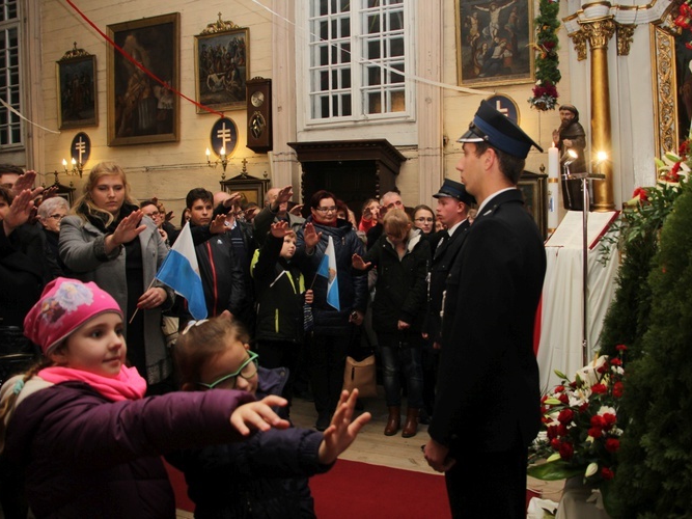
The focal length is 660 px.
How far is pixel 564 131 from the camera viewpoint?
7.71 meters

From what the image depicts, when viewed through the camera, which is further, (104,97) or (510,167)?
(104,97)

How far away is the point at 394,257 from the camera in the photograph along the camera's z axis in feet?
16.9

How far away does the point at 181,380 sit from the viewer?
6.21 ft

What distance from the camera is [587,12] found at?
7537mm

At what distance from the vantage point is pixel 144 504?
1.61 meters

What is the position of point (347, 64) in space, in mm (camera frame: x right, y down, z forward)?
(17, -3026, 10337)

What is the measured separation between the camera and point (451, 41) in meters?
9.56

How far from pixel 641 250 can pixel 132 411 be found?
210cm

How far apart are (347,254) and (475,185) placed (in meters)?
3.00

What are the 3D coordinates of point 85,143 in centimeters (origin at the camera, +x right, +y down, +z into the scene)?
(-506, -225, 1302)

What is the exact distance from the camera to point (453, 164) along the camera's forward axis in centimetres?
988

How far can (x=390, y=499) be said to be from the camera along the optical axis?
368 centimetres

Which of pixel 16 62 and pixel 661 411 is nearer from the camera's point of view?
pixel 661 411

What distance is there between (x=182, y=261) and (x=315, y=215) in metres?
1.65

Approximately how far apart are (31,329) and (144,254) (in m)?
1.82

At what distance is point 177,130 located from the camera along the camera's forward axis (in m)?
12.0

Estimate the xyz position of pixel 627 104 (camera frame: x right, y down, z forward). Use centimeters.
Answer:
(331, -183, 776)

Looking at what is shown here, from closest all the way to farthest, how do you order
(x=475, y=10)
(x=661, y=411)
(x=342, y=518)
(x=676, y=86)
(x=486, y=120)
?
(x=661, y=411) → (x=486, y=120) → (x=342, y=518) → (x=676, y=86) → (x=475, y=10)

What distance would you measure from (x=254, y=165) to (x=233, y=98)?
123 cm

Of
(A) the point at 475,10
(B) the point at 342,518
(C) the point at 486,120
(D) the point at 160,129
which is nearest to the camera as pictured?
(C) the point at 486,120

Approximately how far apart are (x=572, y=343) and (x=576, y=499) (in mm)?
3614

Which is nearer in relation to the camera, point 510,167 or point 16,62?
point 510,167
